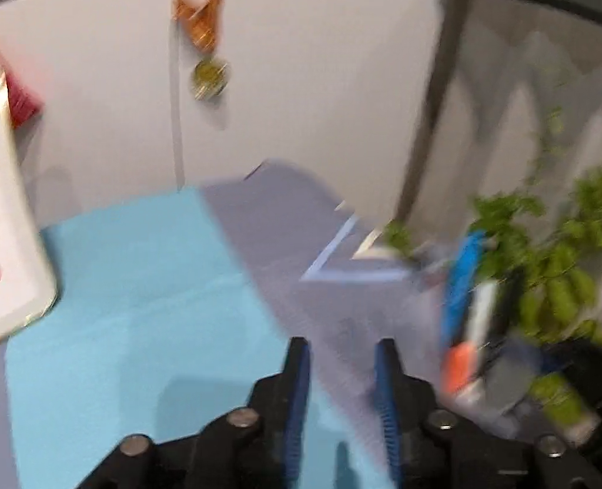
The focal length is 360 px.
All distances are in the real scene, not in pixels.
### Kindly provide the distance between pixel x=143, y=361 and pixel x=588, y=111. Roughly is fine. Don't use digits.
seventy-five centimetres

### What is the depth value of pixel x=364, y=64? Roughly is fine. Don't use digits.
sixty-four centimetres

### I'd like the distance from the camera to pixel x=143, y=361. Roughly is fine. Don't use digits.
twenty-six centimetres

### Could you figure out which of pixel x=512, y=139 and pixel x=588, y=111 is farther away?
pixel x=512, y=139

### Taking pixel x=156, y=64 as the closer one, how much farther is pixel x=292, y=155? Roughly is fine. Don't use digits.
twenty-two centimetres

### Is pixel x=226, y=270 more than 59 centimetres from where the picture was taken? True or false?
false

